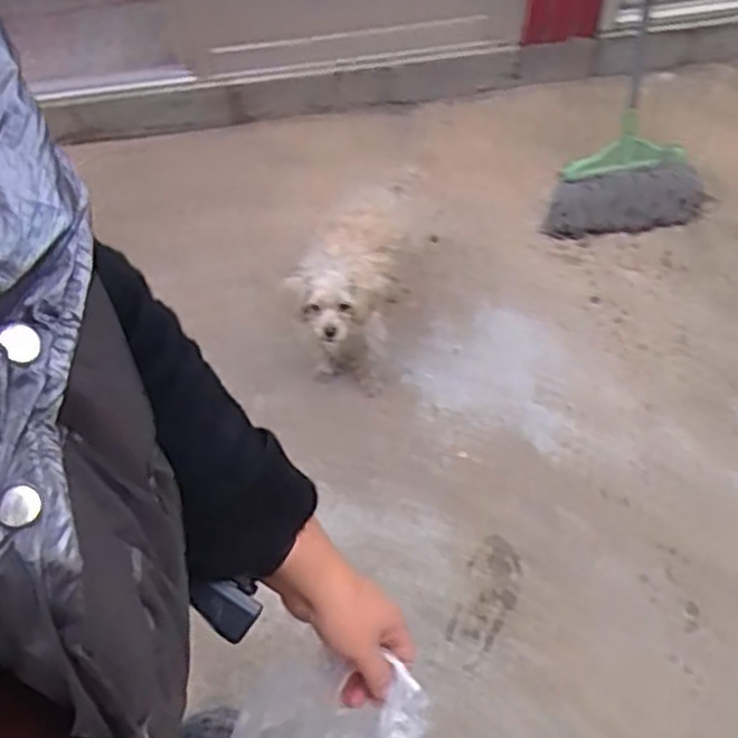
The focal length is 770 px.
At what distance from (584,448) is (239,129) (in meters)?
1.15

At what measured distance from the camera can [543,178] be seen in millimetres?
1831

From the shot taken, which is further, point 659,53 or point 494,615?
point 659,53

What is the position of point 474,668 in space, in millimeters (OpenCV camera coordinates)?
(182, 515, 1328)

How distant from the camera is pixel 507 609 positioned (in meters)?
1.37

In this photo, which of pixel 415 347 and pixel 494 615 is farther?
pixel 415 347

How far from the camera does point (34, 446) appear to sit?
21.2 cm

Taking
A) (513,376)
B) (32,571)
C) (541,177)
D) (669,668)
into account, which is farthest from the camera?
(541,177)

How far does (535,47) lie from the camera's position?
5.969 ft

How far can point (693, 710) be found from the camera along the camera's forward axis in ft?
4.23

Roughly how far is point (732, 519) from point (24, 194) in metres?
1.51

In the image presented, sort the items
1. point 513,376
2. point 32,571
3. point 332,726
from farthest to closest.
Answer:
point 513,376 → point 332,726 → point 32,571

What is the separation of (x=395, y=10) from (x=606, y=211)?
2.154ft

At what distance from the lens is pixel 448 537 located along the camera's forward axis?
1431 mm

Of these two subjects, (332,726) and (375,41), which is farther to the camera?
(375,41)

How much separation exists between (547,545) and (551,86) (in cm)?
113.4

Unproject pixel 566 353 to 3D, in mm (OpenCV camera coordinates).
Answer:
(419, -32, 1639)

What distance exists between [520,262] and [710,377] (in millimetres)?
473

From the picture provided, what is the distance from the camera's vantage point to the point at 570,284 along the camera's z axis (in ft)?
5.67

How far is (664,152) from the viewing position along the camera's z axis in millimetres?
1842

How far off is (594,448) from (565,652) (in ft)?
1.29

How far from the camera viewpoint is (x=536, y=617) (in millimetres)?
1368

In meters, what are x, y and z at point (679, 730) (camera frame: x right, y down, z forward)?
(0.513, 0.598, 1.275)
